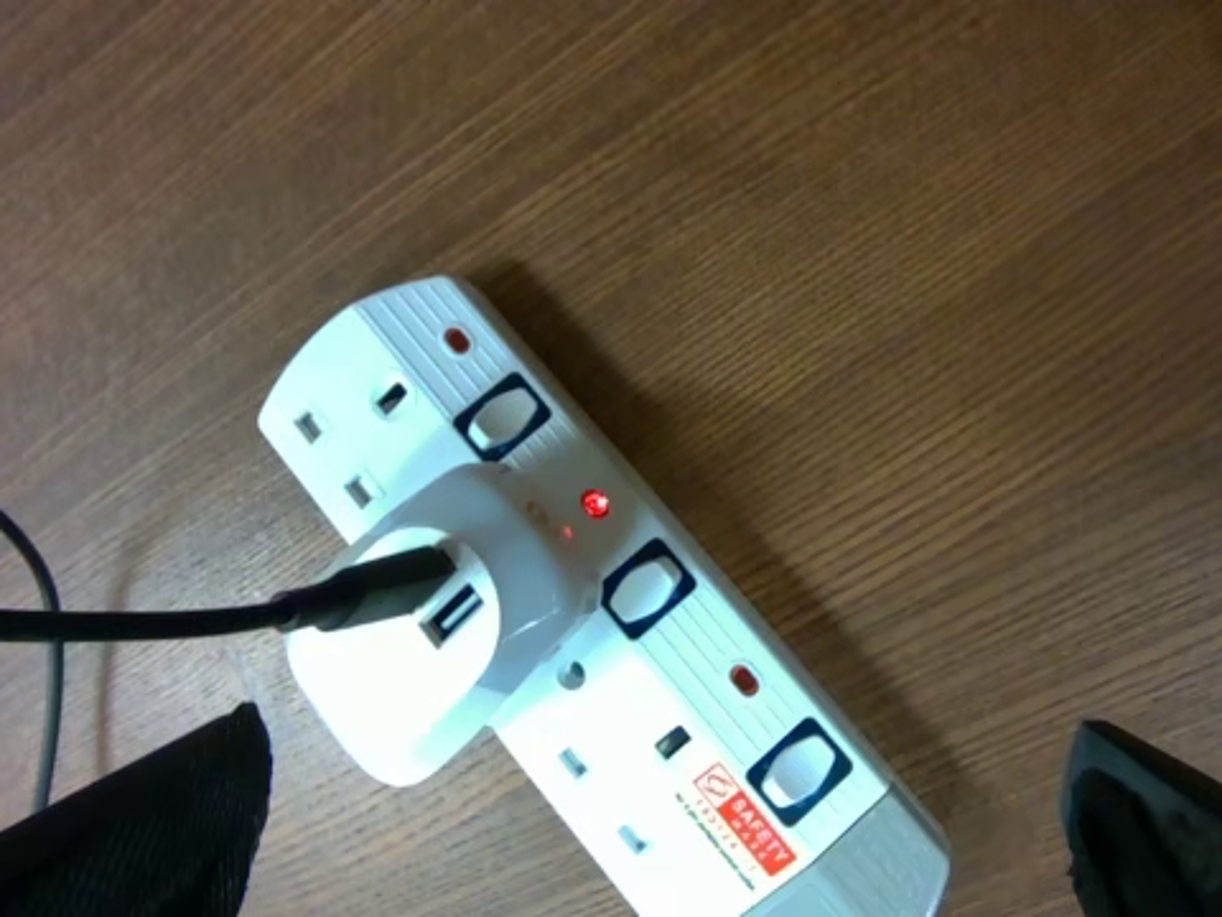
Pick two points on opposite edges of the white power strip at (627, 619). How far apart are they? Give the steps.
True size ≈ 6.8 cm
Edge pixels: (497, 731), (704, 554)
Size in the image = √((704 - 497)² + (731 - 554)²) = 272 px
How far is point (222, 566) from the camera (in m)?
0.251
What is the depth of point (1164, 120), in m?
0.185
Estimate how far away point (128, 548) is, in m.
0.259
